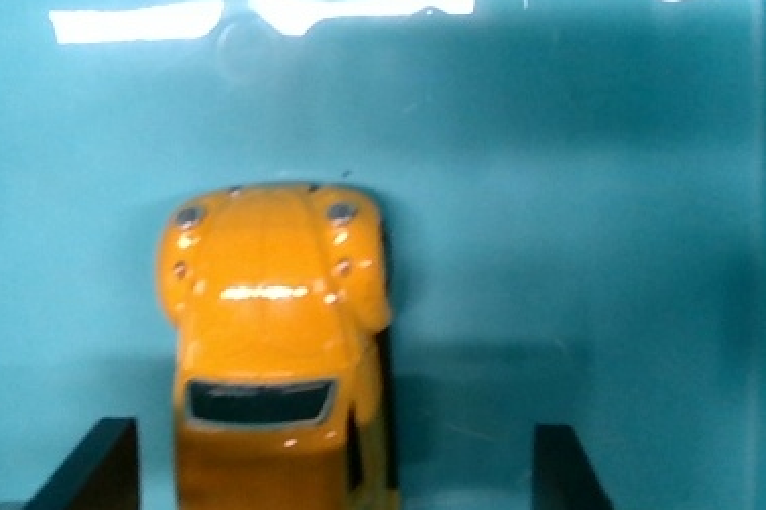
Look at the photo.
Report the horizontal and vertical correction that brings the gripper in line with the car. (in cm) Roughly is fine. Spell it out.

Left by one centimetre and up by four centimetres.

